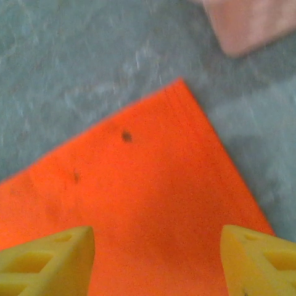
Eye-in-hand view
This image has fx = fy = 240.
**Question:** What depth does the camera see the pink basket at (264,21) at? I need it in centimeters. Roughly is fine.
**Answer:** 12 cm.

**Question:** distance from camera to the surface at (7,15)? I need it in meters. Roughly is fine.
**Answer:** 0.22 m.

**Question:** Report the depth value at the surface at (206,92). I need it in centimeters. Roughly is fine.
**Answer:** 15 cm.

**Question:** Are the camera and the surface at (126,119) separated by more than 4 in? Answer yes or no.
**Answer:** Yes.

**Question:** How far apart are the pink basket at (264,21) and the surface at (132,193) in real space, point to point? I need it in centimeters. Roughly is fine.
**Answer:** 13 cm.

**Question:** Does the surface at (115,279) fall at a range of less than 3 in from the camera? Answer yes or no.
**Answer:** No.

